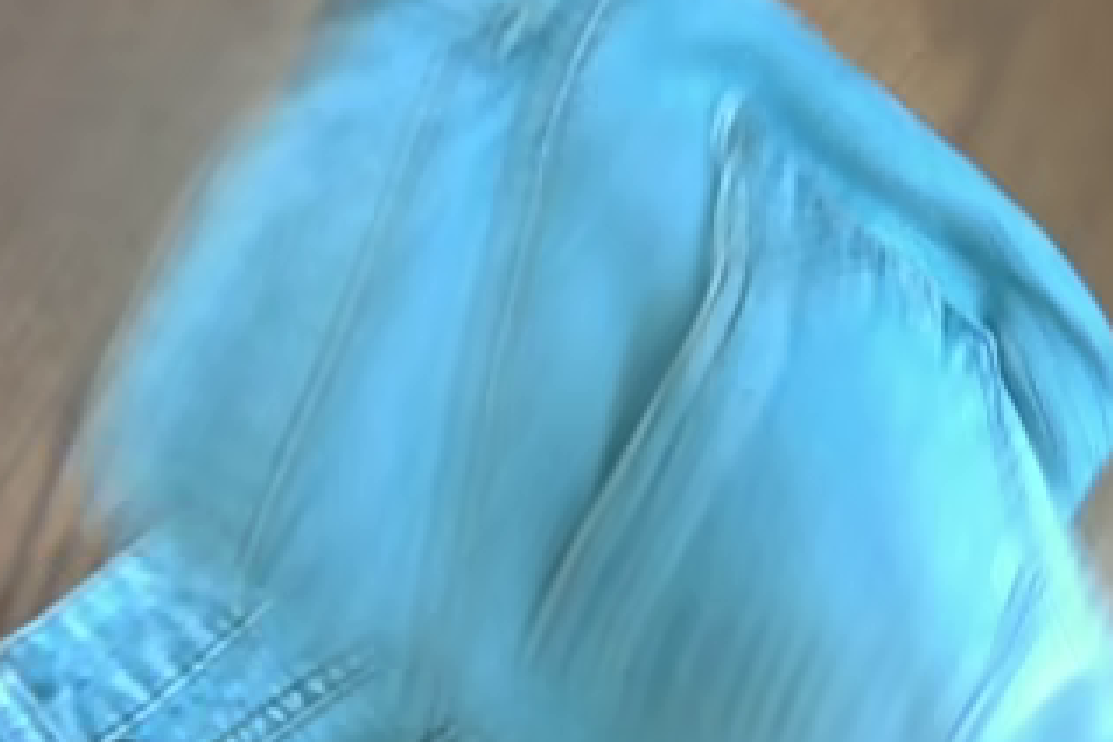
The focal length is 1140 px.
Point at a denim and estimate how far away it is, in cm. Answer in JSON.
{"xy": [589, 631], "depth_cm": 34.7}
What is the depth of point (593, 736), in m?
0.347
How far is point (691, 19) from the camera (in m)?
0.357
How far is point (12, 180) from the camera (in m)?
0.330
